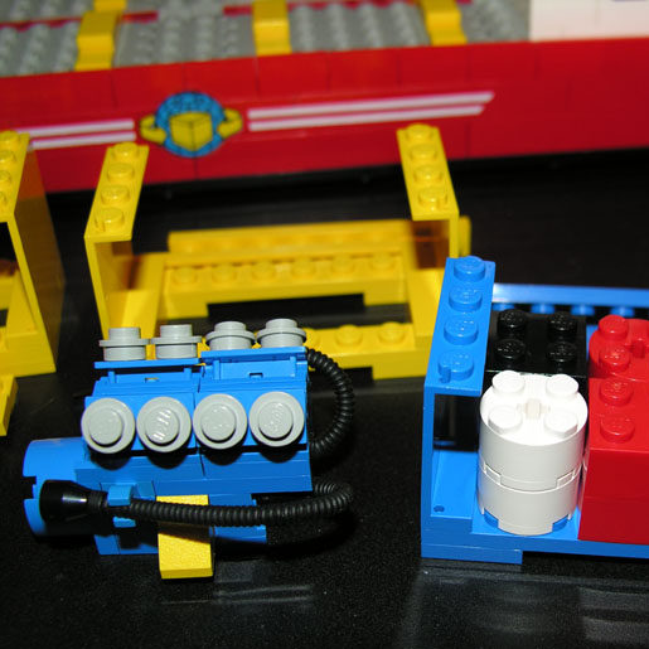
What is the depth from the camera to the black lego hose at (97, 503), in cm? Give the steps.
Edge pixels: (43, 521), (343, 370)
True span across the view: about 5.1 cm
Apparent span = sqrt((343 - 43)^2 + (521 - 370)^2) = 336 px
Focal length: about 1080 px
Distance from the camera = focal length * true span / apparent span = 1080 * 5.1 / 336 = 16.4 cm
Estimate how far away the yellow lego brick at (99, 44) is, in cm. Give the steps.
Edge pixels: (100, 10), (91, 70)
True span across the view: about 1.5 cm
Apparent span = sqrt((100 - 91)^2 + (70 - 10)^2) = 61 px
Distance from the camera = focal length * true span / apparent span = 1080 * 1.5 / 61 = 26.6 cm
